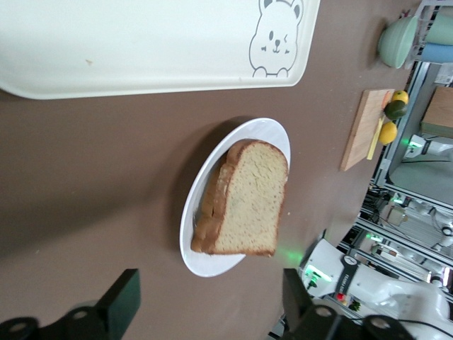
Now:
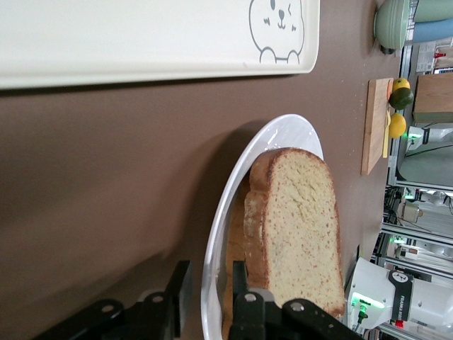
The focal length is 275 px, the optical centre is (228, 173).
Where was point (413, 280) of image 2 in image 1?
[360, 265]
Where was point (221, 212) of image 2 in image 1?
[203, 171]
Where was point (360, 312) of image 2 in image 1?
[311, 281]
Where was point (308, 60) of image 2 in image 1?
[295, 75]
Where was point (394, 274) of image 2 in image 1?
[346, 257]
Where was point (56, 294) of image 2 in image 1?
[111, 193]
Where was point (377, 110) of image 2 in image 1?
[367, 117]
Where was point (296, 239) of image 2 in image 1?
[248, 199]
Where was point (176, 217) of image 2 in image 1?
[176, 169]
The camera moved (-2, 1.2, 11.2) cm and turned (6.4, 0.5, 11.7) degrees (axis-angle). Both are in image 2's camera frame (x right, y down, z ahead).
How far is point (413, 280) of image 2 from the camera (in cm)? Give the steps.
In image 1: (360, 265)
Lens distortion: small
Corrected for the turn = (360, 265) rotated by (-6.4, -0.5, -11.7) degrees = (382, 270)
Parallax in x = 382 − 413 = -31 px
Pixels from centre = 382 − 228 = 154 px
Depth = (focal length × move right − pixels from centre × move ahead) / parallax = (275 × (-2) − 154 × 11.2) / (-31) = (-550 − 1724.8) / (-31) = -2274.8 / (-31) = 73.4 cm
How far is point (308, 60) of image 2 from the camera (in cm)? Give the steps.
In image 1: (295, 75)
Lens distortion: small
Corrected for the turn = (295, 75) rotated by (-6.4, -0.5, -11.7) degrees = (273, 98)
Parallax in y = 98 − 60 = 38 px
Pixels from centre = 98 − 173 = -75 px
Depth = (focal length × move down − pixels from centre × move ahead) / parallax = (275 × 1.2 − (-75) × 11.2) / 38 = (330 − (-840)) / 38 = 1170 / 38 = 30.8 cm
